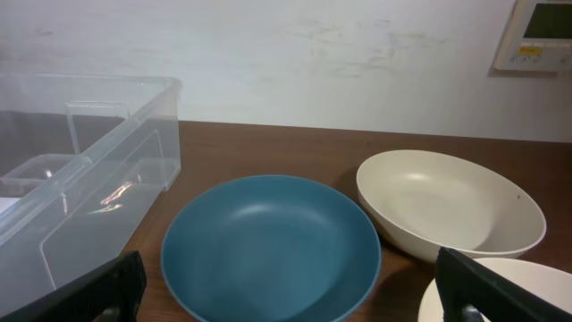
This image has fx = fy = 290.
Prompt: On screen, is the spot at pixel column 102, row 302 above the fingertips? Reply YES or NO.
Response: NO

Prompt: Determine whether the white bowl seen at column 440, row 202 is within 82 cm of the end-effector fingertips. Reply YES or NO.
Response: YES

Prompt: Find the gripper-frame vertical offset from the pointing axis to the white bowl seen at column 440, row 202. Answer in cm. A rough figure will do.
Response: down by 15 cm

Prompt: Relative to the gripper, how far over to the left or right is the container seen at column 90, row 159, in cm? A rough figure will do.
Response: left by 16 cm

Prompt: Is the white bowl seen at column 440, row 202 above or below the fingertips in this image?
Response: above

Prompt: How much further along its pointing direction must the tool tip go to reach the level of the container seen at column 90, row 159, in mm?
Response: approximately 137 mm

